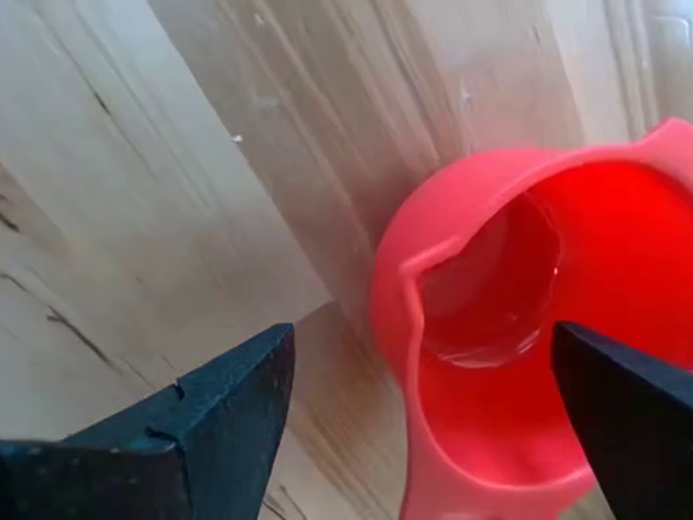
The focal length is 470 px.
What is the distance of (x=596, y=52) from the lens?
12.8 centimetres

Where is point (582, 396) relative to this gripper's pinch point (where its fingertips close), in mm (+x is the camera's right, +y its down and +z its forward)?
(27, 8, -19)

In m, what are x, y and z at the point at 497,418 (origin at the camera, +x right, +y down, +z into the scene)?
(0.041, 0.043, 0.125)

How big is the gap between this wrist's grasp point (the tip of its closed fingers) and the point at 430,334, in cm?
3.4

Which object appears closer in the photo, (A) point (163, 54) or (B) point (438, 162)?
(A) point (163, 54)

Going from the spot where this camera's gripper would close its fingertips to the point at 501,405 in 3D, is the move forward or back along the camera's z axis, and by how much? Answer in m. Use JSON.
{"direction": "forward", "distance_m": 0.022}

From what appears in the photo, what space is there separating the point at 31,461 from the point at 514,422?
11.4cm

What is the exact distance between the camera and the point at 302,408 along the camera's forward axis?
14.1 cm

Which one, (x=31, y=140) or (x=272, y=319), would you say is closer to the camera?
(x=31, y=140)

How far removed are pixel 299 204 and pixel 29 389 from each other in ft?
0.266

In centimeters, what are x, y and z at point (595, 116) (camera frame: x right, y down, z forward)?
(7.4, -4.3, 13.4)

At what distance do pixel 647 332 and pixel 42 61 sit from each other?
15.4 cm

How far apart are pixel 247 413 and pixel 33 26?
8.9 centimetres

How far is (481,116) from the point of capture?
0.126m

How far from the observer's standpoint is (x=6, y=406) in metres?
0.122

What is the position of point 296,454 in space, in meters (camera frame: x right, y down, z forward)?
(-0.015, 0.060, 0.145)

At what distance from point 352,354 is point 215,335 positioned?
39mm

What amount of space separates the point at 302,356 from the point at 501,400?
0.192 ft

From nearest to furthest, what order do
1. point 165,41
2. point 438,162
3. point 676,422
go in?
point 676,422 → point 165,41 → point 438,162

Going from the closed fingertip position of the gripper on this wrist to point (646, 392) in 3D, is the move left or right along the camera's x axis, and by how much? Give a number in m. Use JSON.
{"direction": "right", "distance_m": 0.028}

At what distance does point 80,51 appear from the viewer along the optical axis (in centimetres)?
10.3

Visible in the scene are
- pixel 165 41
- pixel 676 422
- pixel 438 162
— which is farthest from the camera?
pixel 438 162

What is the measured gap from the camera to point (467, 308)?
0.467ft

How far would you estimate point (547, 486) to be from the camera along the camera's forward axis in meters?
0.110

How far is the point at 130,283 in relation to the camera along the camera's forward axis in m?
0.119

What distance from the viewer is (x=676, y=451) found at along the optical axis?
0.211 ft

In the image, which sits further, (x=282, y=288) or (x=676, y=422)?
(x=282, y=288)
